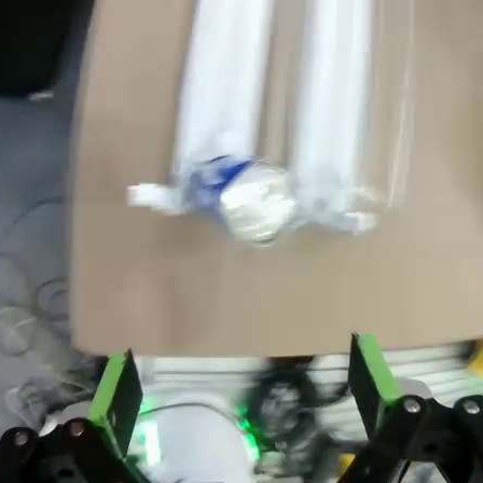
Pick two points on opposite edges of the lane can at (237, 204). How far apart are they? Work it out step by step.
Real size: about 4.4 cm
Edge pixels: (226, 228), (260, 160)
Apparent size = sqrt((260 - 226)^2 + (228 - 160)^2) = 76 px
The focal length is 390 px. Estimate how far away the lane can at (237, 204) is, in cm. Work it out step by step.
Distance from the camera = focal length * real size / apparent size = 390 * 4.4 / 76 = 22.6 cm
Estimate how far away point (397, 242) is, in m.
0.432
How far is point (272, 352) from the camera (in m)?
0.416
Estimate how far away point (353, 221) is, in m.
0.398
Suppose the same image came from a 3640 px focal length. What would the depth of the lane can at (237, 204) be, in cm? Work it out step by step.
Distance from the camera = focal length * real size / apparent size = 3640 * 4.4 / 76 = 210.7 cm
